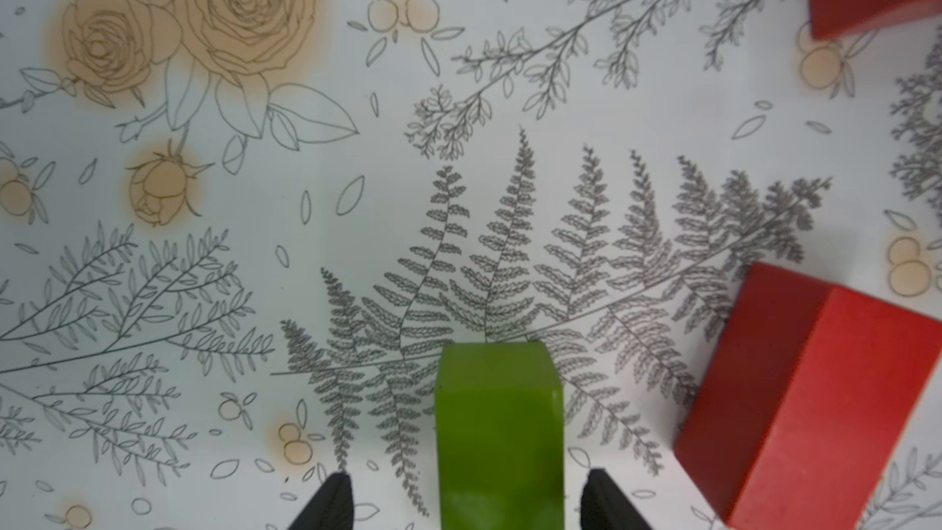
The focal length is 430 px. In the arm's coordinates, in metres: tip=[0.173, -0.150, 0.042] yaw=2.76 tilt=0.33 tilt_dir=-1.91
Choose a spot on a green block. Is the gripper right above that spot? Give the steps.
Green block: pixel (498, 383)
Spot straight below the gripper: (461, 490)
Error right in the picture ≈ 0.009 m
Error up in the picture ≈ 0.022 m
Picture right, in the arm's axes = (cos(yaw), sin(yaw)) = (cos(2.76), sin(2.76)) = (-0.928, 0.372)
Picture up, in the arm's axes = (-sin(yaw), cos(yaw)) = (-0.372, -0.928)
Move = error right × picture right + error up × picture up = 0.009 × (-0.928, 0.372) + 0.022 × (-0.372, -0.928) = (-0.017, -0.017) m
Goal = tip + move = (0.173, -0.150) + (-0.017, -0.017) = (0.156, -0.167) m
Distance to move = √((-0.017)² + (-0.017)²) = 0.024 m
Lined up (within 0.02 m)? 0.024 ≥ 0.02, so no
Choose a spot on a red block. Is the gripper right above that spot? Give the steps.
Red block: pixel (821, 365)
Spot straight below the gripper: (461, 490)
Error right in the picture ≈ 0.080 m
Error up in the picture ≈ 0.026 m
Picture right, in the arm's axes = (cos(yaw), sin(yaw)) = (cos(2.76), sin(2.76)) = (-0.928, 0.372)
Picture up, in the arm's axes = (-sin(yaw), cos(yaw)) = (-0.372, -0.928)
Move = error right × picture right + error up × picture up = 0.080 × (-0.928, 0.372) + 0.026 × (-0.372, -0.928) = (-0.084, 0.006) m
Goal = tip + move = (0.173, -0.150) + (-0.084, 0.006) = (0.089, -0.144) m
Distance to move = √((-0.084)² + 0.006²) = 0.084 m
Lined up (within 0.02 m)? 0.084 ≥ 0.02, so no
